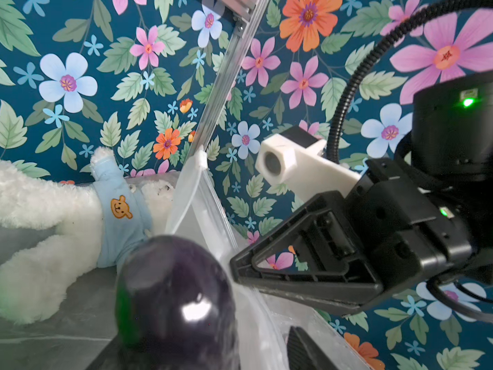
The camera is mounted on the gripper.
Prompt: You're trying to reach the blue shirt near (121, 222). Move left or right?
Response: left

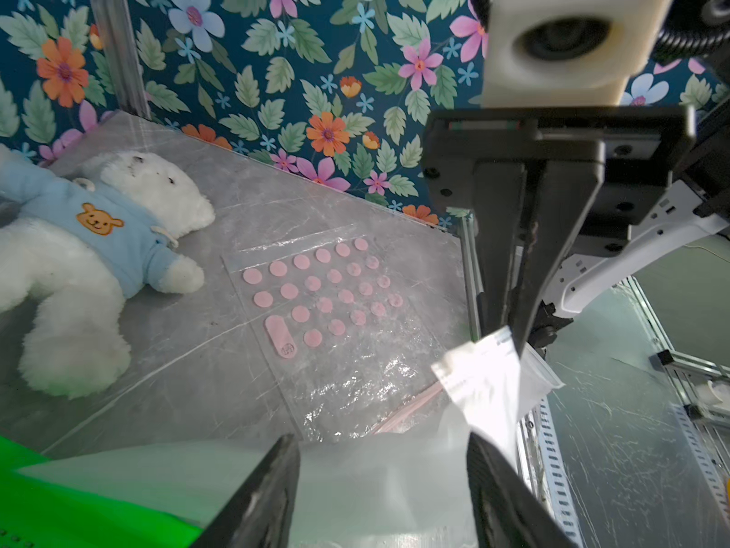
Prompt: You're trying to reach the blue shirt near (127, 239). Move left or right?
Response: left

